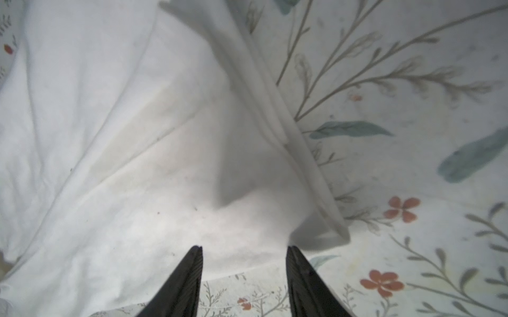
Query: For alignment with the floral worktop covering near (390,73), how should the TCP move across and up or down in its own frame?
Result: 6.2 cm right; 8.2 cm up.
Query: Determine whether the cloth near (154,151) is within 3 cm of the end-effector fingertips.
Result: No.
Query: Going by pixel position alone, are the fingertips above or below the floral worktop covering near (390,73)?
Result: Below.
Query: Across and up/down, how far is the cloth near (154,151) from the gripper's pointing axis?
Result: 5.6 cm left; 3.8 cm up.
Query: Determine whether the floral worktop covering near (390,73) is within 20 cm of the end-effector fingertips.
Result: Yes.
